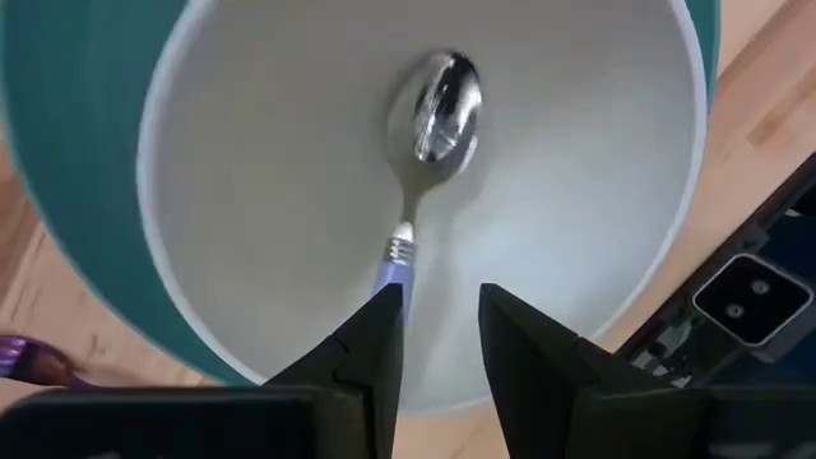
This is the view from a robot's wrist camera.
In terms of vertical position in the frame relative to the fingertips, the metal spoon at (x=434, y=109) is further up.
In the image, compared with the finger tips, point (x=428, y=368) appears lower.
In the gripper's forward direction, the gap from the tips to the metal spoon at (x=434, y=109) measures 64 millimeters.
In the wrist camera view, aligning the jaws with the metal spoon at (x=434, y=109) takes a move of 2 millimeters left and 46 millimeters up.
